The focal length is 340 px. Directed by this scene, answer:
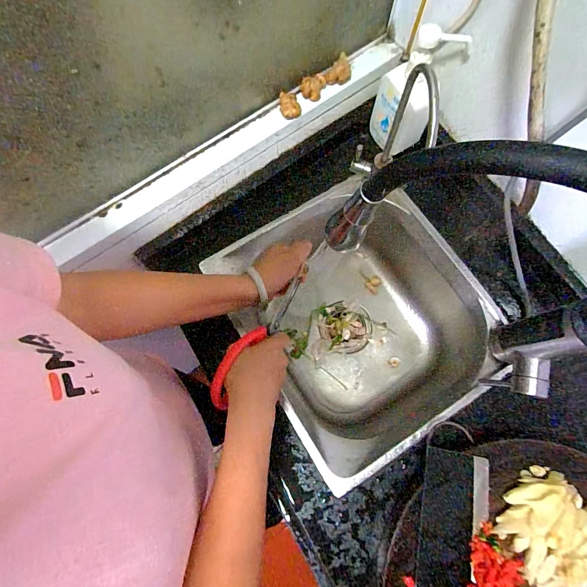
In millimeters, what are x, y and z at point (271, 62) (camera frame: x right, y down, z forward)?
(-30, -314, 466)

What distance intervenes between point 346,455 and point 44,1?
0.580 m

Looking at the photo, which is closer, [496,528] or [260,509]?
[260,509]

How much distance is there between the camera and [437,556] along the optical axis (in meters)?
0.415

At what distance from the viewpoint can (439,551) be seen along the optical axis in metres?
0.418

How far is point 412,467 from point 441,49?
0.595 meters

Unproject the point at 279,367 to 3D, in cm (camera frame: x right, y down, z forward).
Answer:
(-1.8, 9.0, 42.0)

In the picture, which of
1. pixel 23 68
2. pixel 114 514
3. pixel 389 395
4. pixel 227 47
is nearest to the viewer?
pixel 114 514

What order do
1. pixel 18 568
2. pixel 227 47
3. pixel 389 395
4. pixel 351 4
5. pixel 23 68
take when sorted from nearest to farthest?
pixel 18 568, pixel 23 68, pixel 227 47, pixel 351 4, pixel 389 395

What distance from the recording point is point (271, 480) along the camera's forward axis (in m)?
0.475

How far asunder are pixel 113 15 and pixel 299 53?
10.23 inches

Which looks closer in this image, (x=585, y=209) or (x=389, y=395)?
(x=585, y=209)

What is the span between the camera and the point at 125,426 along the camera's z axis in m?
0.240

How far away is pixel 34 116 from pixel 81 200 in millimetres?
121

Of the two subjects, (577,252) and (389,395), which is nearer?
(577,252)

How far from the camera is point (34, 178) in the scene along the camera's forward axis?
38.6cm

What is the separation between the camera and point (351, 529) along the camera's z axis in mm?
459

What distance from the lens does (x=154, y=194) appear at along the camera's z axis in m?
0.501

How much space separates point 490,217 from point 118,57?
0.547 metres

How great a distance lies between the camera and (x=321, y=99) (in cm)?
53.2

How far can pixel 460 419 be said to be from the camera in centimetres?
48.5

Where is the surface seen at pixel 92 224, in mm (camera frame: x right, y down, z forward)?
(-279, -96, 476)

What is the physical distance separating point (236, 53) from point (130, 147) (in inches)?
6.92
